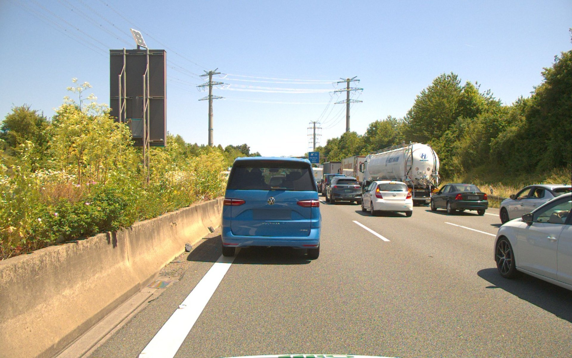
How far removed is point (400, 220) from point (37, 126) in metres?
48.8

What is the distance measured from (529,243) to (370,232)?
6.94m

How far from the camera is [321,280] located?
7.06 m

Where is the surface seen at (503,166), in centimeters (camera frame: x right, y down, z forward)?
(1914, -82, 4318)

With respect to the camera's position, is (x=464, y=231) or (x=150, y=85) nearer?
(x=150, y=85)

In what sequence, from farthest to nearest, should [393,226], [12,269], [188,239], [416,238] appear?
[393,226]
[416,238]
[188,239]
[12,269]

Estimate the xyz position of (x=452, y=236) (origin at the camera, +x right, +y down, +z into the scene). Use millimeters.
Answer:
(4476, 1585, 13345)

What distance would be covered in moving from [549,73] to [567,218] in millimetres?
37548

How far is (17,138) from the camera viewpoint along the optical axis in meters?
48.8

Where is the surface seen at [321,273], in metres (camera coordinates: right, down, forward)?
(0.50, 1.50, 7.78)

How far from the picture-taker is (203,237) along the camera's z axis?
38.5 feet

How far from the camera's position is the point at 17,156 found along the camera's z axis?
4728 centimetres

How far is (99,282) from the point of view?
5550mm

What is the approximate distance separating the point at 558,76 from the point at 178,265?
118 ft

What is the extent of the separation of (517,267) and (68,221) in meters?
6.38

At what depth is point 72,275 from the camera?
4.83 m

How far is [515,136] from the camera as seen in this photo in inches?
1596

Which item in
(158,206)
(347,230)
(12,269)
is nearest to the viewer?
(12,269)

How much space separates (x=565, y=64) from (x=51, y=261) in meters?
40.8

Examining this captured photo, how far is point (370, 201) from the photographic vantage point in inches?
861

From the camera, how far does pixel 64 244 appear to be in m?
4.94

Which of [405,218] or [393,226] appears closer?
[393,226]
